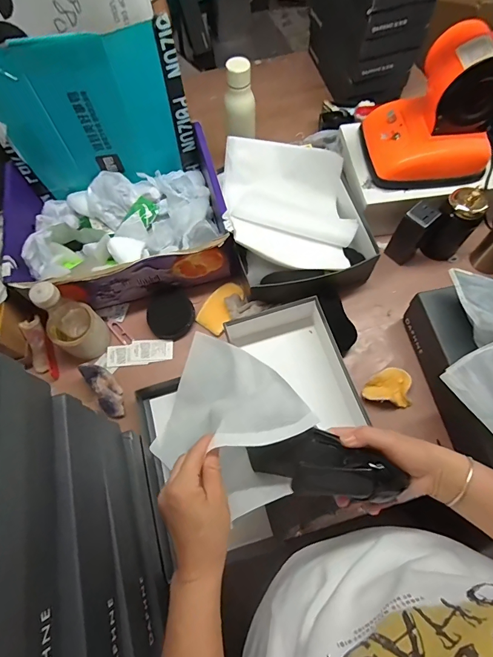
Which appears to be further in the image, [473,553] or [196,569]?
[473,553]

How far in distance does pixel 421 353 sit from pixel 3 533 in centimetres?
65.3

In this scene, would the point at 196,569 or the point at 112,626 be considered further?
the point at 112,626

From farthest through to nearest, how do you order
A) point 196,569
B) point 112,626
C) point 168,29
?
1. point 168,29
2. point 112,626
3. point 196,569

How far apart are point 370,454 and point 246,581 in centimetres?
31.9

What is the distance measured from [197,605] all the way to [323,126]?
3.074 feet

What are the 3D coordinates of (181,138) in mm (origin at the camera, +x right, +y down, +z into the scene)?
(-135, -397, 763)

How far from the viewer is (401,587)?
0.304 m

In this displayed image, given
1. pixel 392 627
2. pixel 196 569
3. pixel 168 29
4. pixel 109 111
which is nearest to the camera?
pixel 392 627

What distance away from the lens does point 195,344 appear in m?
0.642

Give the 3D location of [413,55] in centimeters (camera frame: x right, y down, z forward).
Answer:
(38.0, -62.4, 83.2)

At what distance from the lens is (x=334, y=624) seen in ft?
0.974

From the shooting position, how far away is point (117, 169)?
2.542 feet

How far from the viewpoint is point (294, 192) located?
78.2cm

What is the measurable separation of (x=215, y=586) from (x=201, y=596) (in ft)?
0.058

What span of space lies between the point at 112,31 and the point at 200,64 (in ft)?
5.898

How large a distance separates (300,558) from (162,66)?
79.4 centimetres

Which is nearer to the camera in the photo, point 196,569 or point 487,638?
point 487,638

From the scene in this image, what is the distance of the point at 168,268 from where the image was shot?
673 millimetres

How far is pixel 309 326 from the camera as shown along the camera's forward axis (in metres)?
0.722

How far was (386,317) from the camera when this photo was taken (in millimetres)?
729

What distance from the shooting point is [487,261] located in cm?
73.9

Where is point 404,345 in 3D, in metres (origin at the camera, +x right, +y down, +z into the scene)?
(0.303, 0.032, 0.700)
